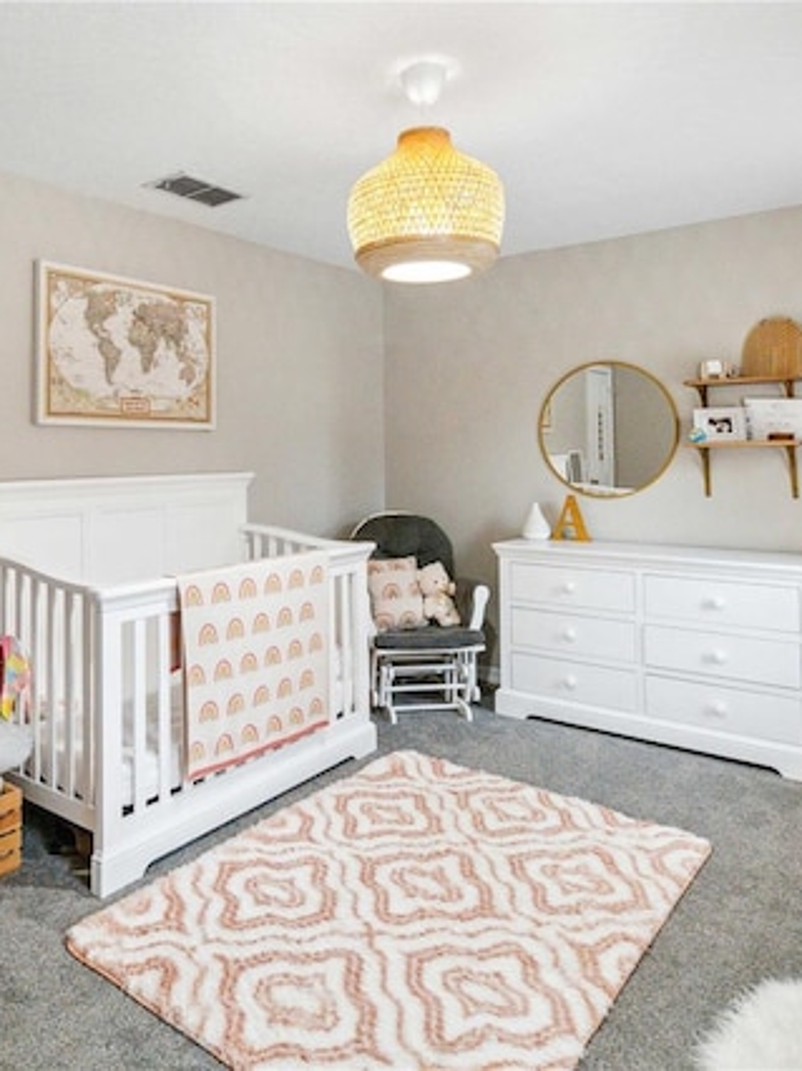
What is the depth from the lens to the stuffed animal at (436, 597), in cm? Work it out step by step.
Opposite edges: (432, 562), (446, 626)
Real span parallel to the image plane ≈ 34.9 cm
Span in pixels = √((446 - 432)² + (626 - 562)²) = 66 px
Focal length ≈ 770 px
Distance = focal length · real span / span in pixels = 770 · 34.9 / 66 = 407.2 cm
